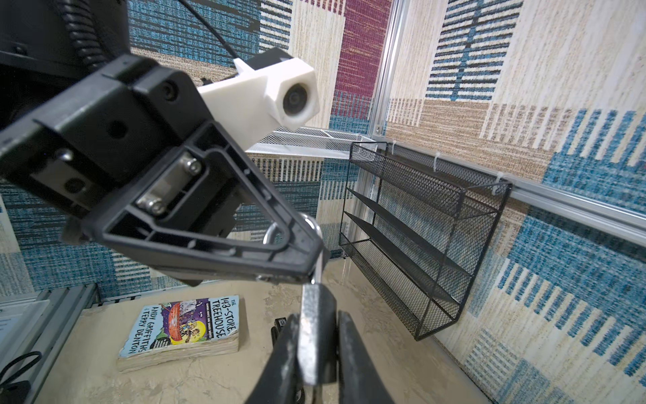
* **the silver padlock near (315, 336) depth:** 3 in.
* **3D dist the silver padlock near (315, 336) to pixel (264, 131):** 5 in.
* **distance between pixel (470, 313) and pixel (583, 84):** 17 in.
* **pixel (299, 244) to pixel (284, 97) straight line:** 4 in.
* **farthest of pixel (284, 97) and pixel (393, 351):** Pixel (393, 351).
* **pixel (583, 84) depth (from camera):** 13 in.
